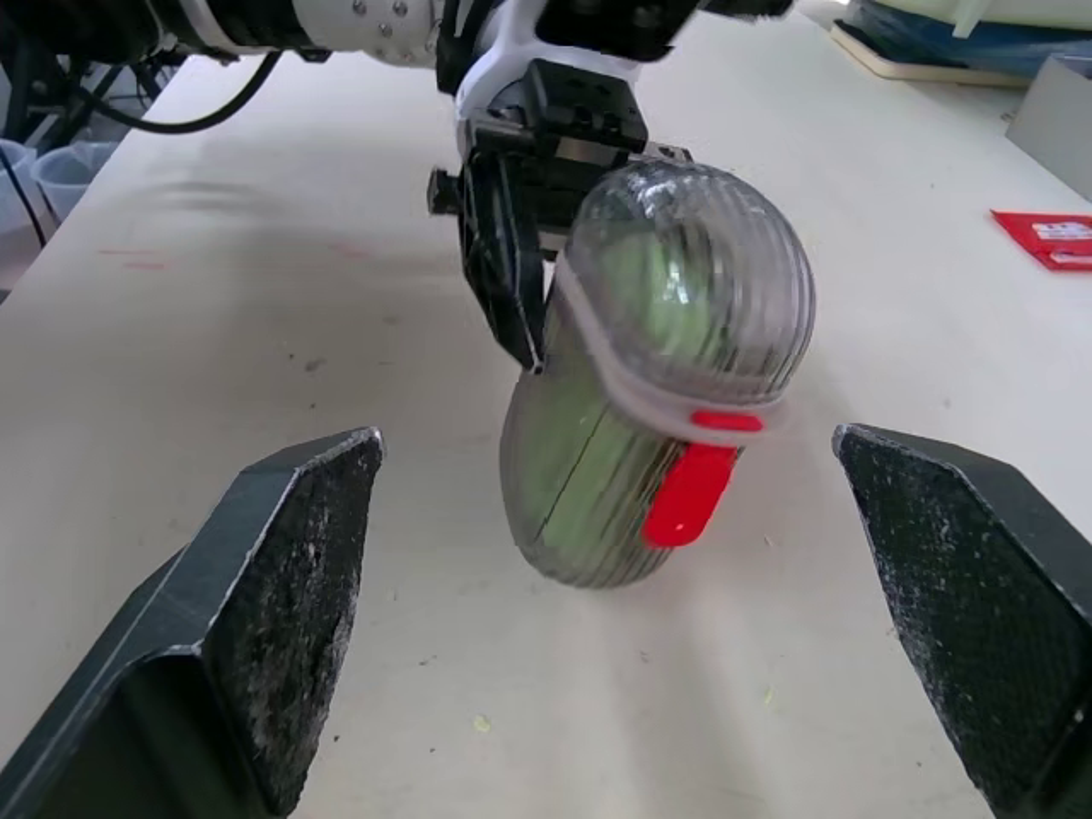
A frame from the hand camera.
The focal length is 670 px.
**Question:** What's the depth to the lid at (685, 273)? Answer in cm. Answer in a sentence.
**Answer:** The lid at (685, 273) is at a depth of 13 centimetres.

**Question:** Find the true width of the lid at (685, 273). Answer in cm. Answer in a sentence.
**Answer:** Edge to edge, the lid at (685, 273) spans 6 centimetres.

